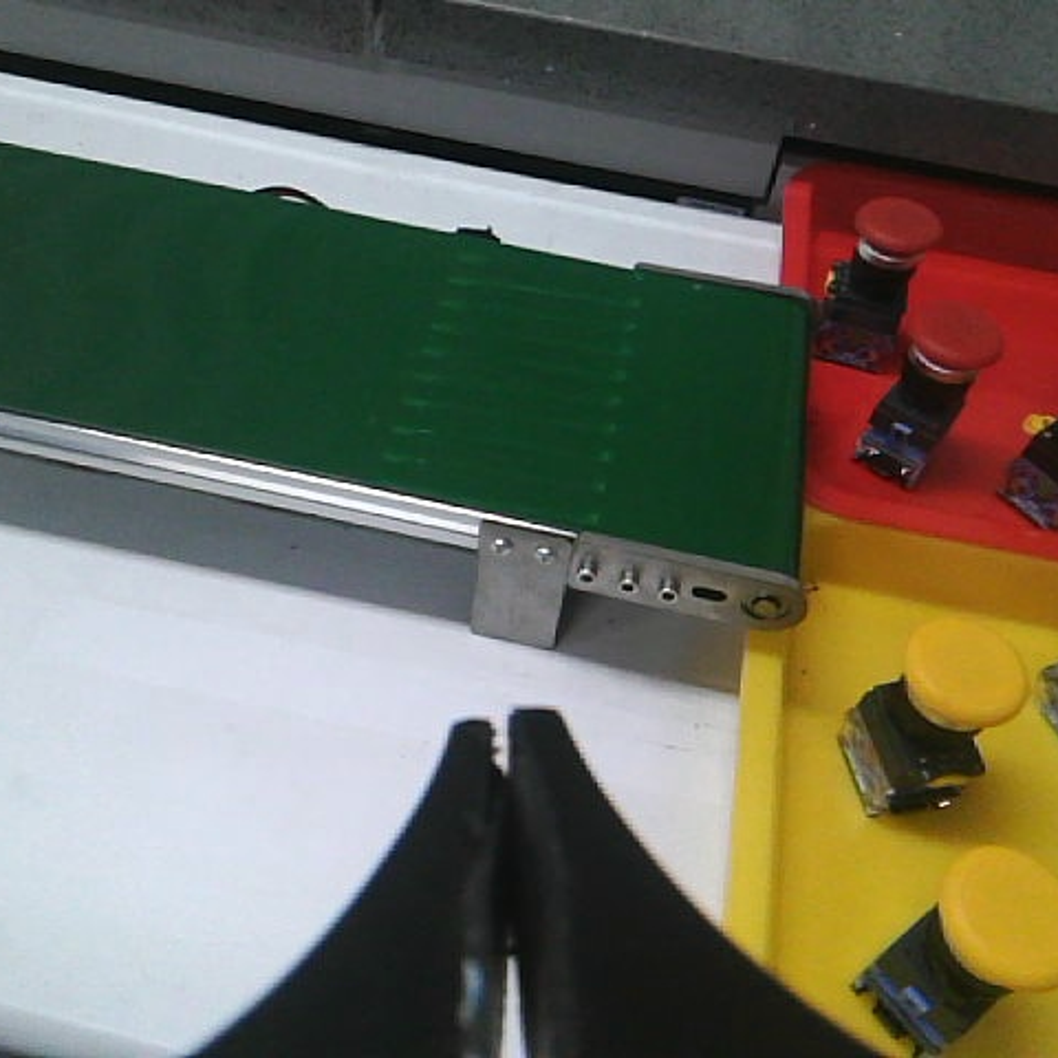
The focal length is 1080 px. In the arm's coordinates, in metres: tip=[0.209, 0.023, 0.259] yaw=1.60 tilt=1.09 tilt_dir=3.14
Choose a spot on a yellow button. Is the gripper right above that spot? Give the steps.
Yellow button: pixel (966, 677)
Where the gripper would land: below the image
Gap right in the image: about 0.147 m
Gap up in the image: about 0.127 m
Image right, in the arm's axes = (cos(yaw), sin(yaw)) = (cos(1.60), sin(1.60)) = (-0.029, 1.000)
Image up, in the arm's axes = (-sin(yaw), cos(yaw)) = (-1.000, -0.029)
Move = gap right * image right + gap up * image up = 0.147 * (-0.029, 1.000) + 0.127 * (-1.000, -0.029) = (-0.131, 0.143) m
New position = tip + move = (0.209, 0.023) + (-0.131, 0.143) = (0.078, 0.166) m
Length of the move = sqrt((-0.131)^2 + 0.143^2) = 0.194 m
Lined up (within 0.02 m)? 0.194 >= 0.02, so no
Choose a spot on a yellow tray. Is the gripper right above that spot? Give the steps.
Yellow tray: pixel (827, 882)
Where the gripper would land: below the image
Gap right in the image: about 0.117 m
Gap up in the image: about 0.095 m
Image right, in the arm's axes = (cos(yaw), sin(yaw)) = (cos(1.60), sin(1.60)) = (-0.029, 1.000)
Image up, in the arm's axes = (-sin(yaw), cos(yaw)) = (-1.000, -0.029)
Move = gap right * image right + gap up * image up = 0.117 * (-0.029, 1.000) + 0.095 * (-1.000, -0.029) = (-0.098, 0.114) m
New position = tip + move = (0.209, 0.023) + (-0.098, 0.114) = (0.111, 0.137) m
Length of the move = sqrt((-0.098)^2 + 0.114^2) = 0.150 m
Lined up (within 0.02 m)? 0.150 >= 0.02, so no
